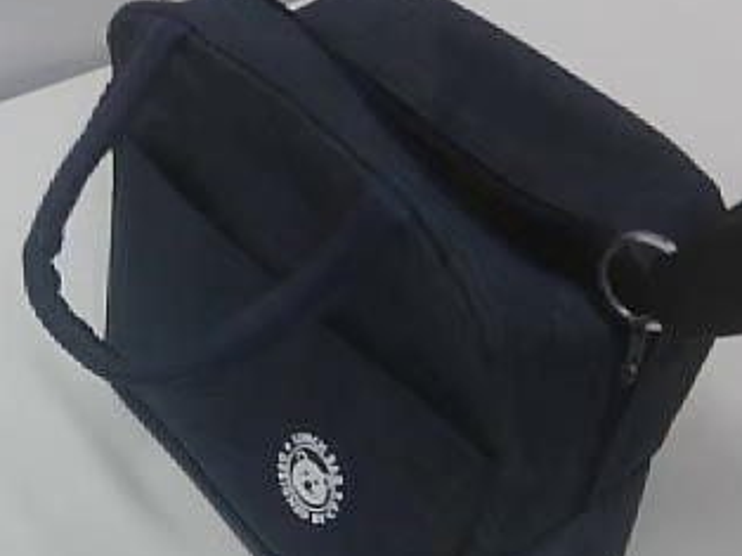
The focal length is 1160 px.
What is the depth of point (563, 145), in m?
0.38
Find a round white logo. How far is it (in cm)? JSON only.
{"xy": [313, 476], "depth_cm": 40.9}
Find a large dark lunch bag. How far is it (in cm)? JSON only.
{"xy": [374, 202], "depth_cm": 33.3}
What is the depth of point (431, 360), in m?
0.34
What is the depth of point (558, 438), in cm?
34.5
